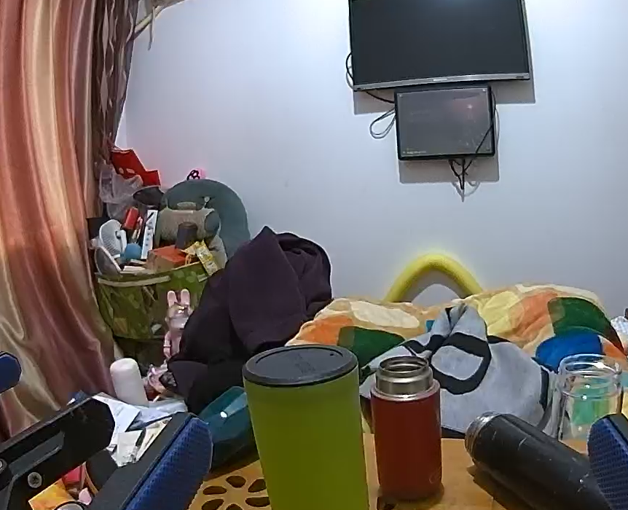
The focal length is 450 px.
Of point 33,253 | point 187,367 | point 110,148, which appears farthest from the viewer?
point 110,148

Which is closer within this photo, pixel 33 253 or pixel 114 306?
pixel 33 253

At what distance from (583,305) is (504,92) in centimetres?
110.2

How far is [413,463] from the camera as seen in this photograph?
1.173ft

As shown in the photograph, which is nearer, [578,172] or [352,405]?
[352,405]

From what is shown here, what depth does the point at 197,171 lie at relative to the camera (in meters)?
2.288

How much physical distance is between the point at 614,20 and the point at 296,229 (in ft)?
5.754

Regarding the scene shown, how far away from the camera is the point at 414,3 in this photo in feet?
5.499

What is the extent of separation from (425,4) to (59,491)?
2014 mm

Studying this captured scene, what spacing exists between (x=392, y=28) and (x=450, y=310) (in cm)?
139.4

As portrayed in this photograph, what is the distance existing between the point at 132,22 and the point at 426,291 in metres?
2.221

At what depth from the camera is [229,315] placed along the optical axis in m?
1.197

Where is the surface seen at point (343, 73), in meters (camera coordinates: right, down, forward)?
(0.107, -0.819, 1.918)

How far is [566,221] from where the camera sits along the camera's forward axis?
5.502 ft

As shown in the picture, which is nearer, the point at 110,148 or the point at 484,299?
the point at 484,299

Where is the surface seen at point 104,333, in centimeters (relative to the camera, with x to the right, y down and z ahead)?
(-102.5, 34.9, 199.3)

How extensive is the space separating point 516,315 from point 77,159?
211.8 cm

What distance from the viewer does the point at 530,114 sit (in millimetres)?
1655

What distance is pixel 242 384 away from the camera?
947 millimetres

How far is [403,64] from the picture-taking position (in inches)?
68.93

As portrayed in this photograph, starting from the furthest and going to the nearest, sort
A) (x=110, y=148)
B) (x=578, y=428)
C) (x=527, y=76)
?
(x=110, y=148) > (x=527, y=76) > (x=578, y=428)

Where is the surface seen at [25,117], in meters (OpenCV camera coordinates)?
(-1.335, -0.636, 1.679)

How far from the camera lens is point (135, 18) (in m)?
2.254
